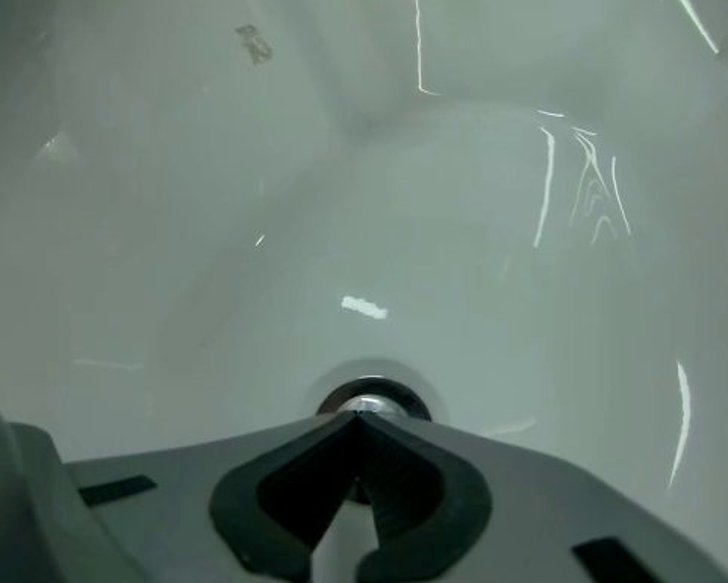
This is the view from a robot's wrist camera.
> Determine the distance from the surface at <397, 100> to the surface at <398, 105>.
Approximately 1.3cm.
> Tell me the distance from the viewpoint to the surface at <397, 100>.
Approximately 41.7cm.
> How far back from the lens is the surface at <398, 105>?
Approximately 41.9cm.
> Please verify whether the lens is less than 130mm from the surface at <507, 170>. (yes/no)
No.
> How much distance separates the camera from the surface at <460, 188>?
Approximately 30.1cm.
